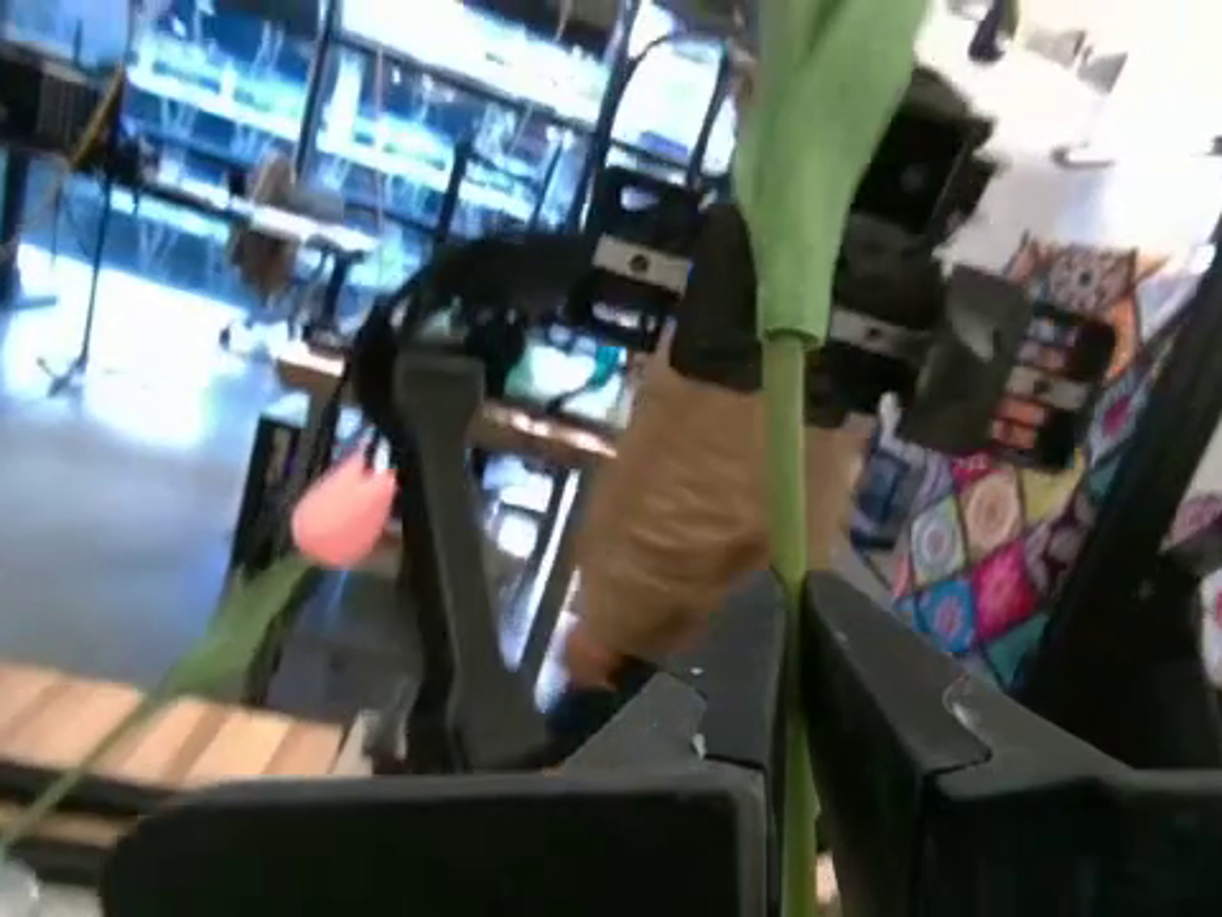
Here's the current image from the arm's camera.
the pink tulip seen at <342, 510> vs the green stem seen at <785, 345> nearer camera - the green stem
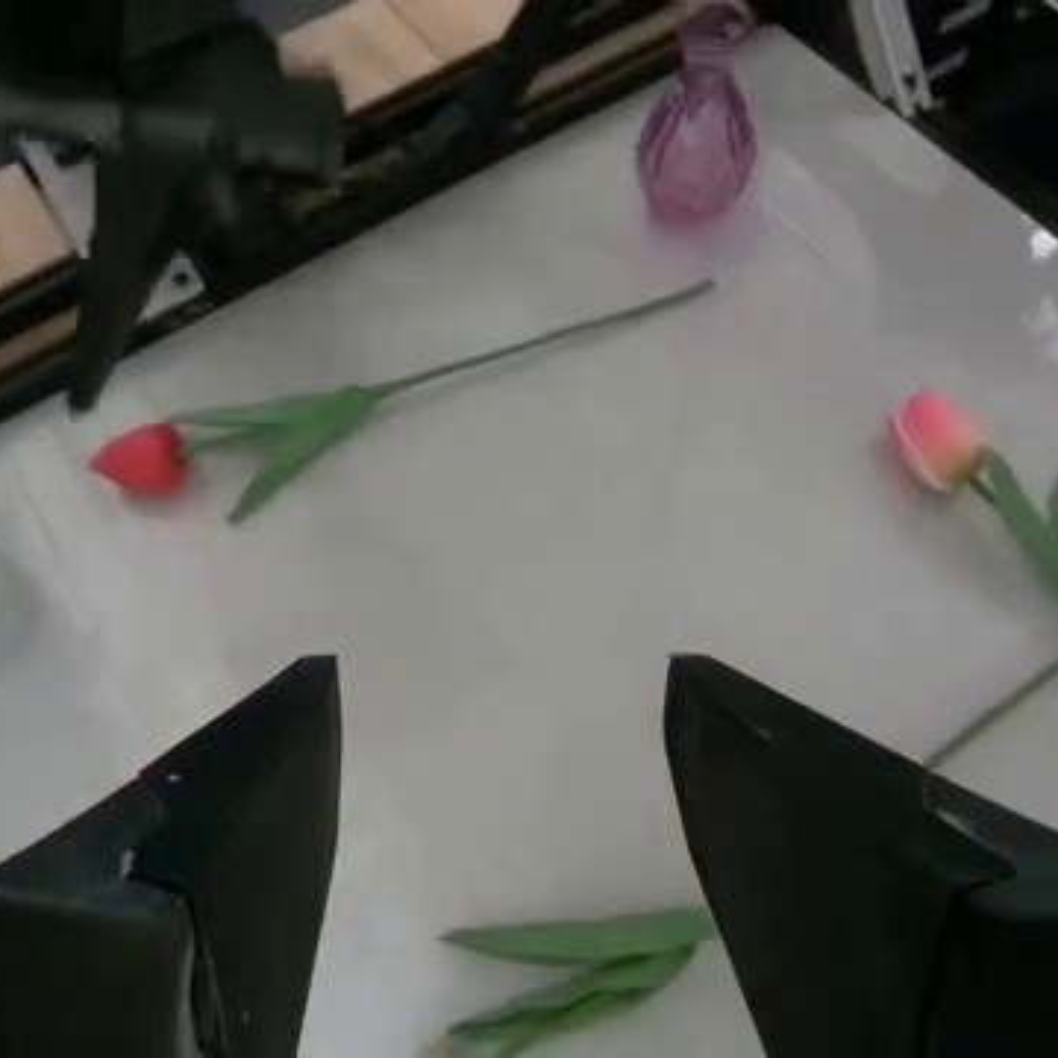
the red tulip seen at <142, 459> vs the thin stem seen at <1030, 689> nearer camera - the thin stem
